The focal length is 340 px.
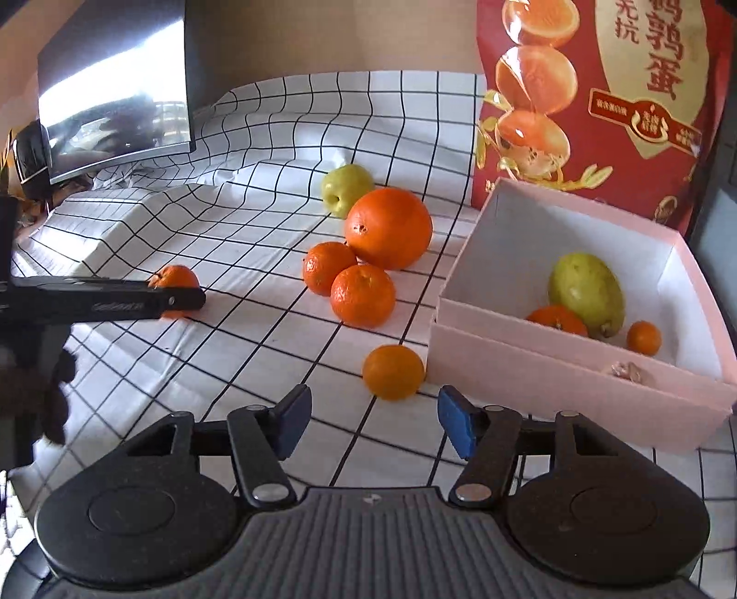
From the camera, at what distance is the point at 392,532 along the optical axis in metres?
0.046

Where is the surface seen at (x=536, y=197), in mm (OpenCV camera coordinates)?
(154, -105, 282)

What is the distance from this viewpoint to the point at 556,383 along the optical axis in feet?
0.528

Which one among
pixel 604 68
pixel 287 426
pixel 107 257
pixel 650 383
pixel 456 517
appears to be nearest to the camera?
pixel 456 517

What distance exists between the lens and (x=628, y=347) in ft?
0.663

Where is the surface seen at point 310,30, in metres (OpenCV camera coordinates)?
(-0.086, -0.395, 0.359)

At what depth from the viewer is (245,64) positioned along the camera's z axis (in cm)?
42.2

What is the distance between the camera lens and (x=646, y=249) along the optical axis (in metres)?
0.247

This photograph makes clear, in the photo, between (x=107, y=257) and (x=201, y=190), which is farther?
(x=201, y=190)

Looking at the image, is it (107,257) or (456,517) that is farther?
(107,257)

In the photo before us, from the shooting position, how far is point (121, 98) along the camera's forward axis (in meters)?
0.379

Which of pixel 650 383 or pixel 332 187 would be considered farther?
pixel 332 187

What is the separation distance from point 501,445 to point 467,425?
0.083ft

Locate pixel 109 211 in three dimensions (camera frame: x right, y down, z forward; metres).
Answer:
(-0.405, -0.152, 0.399)

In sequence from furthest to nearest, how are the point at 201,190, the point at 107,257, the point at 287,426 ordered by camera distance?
the point at 201,190
the point at 107,257
the point at 287,426

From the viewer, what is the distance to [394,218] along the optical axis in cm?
25.4

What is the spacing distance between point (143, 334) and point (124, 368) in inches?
1.57

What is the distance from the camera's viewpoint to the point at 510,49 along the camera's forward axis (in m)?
0.236

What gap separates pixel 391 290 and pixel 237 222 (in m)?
0.266

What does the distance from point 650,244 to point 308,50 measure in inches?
19.35

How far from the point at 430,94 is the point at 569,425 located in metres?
0.419

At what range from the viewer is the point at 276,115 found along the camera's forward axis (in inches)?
16.63

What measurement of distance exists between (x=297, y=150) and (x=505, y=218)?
0.289m
